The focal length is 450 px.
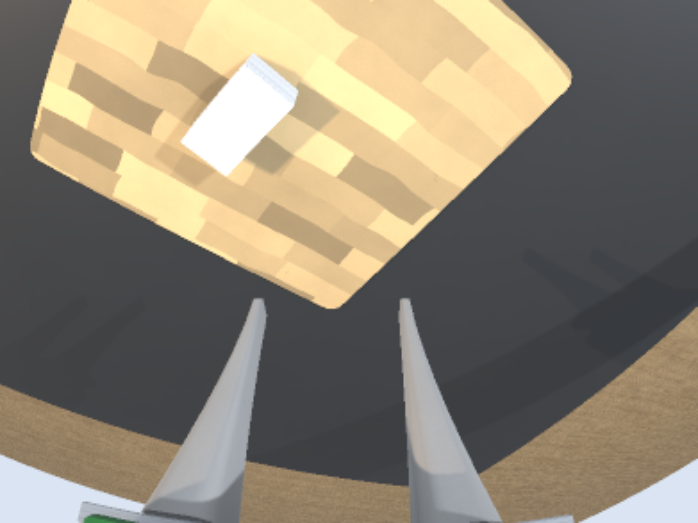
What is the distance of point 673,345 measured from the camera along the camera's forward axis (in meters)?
1.856

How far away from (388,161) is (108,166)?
0.590ft

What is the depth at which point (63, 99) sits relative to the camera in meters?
0.227

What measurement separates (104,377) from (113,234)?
22.0 cm

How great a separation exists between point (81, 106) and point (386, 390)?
360 millimetres

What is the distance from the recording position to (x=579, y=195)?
27.6 centimetres

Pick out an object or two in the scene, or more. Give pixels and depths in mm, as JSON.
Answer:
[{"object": "block", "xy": [240, 115], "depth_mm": 218}]

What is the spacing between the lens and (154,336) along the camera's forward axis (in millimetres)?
382

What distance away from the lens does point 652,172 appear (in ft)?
0.852

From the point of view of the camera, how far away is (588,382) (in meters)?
0.435

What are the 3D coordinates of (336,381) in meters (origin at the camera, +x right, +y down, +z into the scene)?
(-0.012, 0.114, 0.422)

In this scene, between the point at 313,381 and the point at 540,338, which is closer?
the point at 540,338

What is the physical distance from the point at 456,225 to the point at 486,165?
0.051m

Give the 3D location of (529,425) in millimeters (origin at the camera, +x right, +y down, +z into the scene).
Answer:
(220, 201, 497)

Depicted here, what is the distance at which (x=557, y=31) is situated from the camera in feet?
0.671

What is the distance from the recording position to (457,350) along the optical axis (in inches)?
15.33
